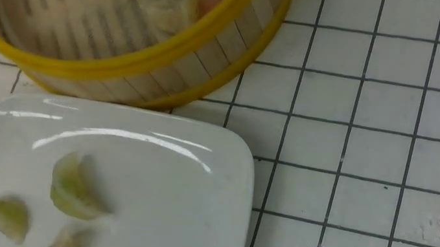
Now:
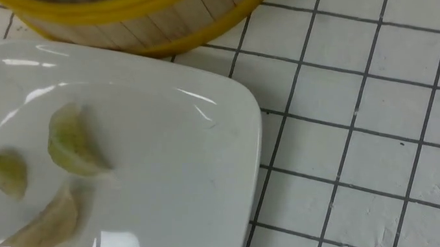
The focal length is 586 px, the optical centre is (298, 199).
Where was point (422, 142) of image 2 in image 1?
[404, 186]
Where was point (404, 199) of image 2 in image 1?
[388, 239]
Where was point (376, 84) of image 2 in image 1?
[360, 133]
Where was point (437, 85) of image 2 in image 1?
[417, 134]
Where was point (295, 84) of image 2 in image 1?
[285, 133]
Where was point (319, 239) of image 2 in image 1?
out of view
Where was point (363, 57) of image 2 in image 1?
[348, 109]
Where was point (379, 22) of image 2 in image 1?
[362, 78]
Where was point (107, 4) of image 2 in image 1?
[112, 60]
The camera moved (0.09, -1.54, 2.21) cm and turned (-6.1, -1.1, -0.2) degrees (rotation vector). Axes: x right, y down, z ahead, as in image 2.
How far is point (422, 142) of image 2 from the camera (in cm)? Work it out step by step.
In image 1: (404, 186)
Lens distortion: small
Without the rotation = (404, 186) rotated by (6.1, 1.1, 0.2) degrees = (417, 123)
Parallax in y = 123 - 142 = -19 px
Pixels from centre = 123 - 199 = -76 px
Depth = (focal length · move down - pixels from centre · move ahead) / parallax = (586 · (-1.54) - (-76) · 2.21) / (-19) = (-902.44 - (-167.96)) / (-19) = -734.48 / (-19) = 38.7 cm
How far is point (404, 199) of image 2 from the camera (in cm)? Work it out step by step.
In image 1: (388, 239)
Lens distortion: small
Without the rotation = (388, 239) rotated by (6.1, 1.1, 0.2) degrees = (399, 177)
Parallax in y = 177 - 199 = -22 px
Pixels from centre = 177 - 199 = -22 px
Depth = (focal length · move down - pixels from centre · move ahead) / parallax = (586 · (-1.54) - (-22) · 2.21) / (-22) = (-902.44 - (-48.62)) / (-22) = -853.82 / (-22) = 38.8 cm
